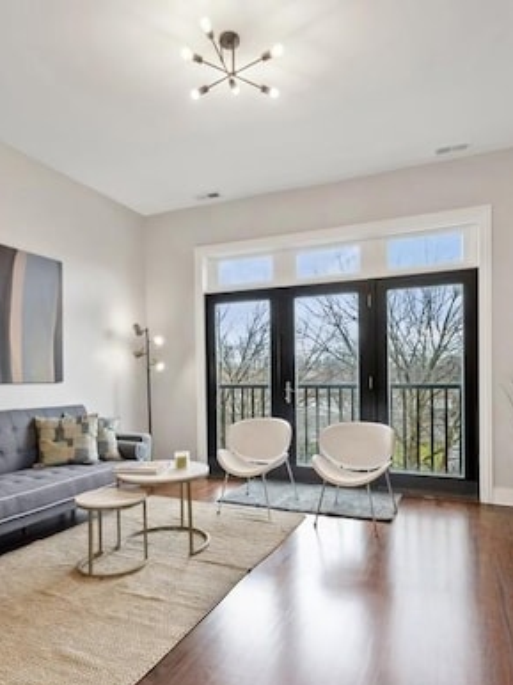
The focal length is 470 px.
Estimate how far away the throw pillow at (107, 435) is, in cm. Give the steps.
Edges: (105, 416), (110, 460)
Actual span ≈ 37.7 cm
Span in the image = √((110 - 105)² + (460 - 416)²) = 44 px
Distance = focal length × actual span / span in the image = 470 × 37.7 / 44 = 402.7 cm
